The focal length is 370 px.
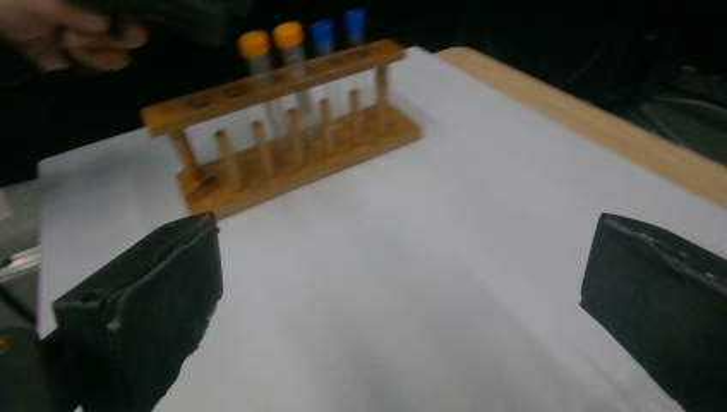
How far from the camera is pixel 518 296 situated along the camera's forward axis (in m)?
0.26

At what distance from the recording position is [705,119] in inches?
58.40

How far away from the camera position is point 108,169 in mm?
387

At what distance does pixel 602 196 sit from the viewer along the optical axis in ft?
1.07

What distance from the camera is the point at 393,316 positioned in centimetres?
25.4

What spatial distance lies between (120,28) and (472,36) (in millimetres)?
1454

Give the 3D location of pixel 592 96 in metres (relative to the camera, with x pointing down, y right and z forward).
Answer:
(-0.416, 0.881, 1.421)

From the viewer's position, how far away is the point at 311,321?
25.3 cm

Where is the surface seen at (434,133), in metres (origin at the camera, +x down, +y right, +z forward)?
(-0.079, 0.078, 0.407)

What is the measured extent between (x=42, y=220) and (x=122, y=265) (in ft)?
1.21

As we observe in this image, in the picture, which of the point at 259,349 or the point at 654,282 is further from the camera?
the point at 259,349

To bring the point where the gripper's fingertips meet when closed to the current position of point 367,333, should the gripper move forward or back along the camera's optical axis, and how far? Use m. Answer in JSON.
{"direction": "forward", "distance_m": 0.133}

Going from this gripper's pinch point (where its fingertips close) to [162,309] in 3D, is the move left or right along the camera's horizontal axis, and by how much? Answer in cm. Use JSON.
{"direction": "left", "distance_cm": 4.5}

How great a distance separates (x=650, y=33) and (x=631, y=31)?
119mm

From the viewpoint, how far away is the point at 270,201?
1.113 ft

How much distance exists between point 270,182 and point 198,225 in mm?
261

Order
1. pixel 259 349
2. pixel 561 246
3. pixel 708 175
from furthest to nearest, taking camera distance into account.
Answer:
pixel 708 175 → pixel 561 246 → pixel 259 349

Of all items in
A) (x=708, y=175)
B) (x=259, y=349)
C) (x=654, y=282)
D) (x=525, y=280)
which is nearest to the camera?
(x=654, y=282)

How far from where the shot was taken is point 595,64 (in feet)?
4.29

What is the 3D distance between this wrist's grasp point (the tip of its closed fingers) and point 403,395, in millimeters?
149

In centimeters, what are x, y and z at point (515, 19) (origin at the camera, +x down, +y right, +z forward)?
(-67.7, 55.6, 135.2)

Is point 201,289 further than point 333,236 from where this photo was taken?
No

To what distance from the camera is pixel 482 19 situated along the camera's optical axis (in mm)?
1411

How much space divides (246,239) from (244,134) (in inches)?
6.17

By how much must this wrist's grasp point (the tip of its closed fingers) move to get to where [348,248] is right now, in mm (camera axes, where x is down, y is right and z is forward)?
(27, -20, 186)

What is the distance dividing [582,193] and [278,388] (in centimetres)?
29.5
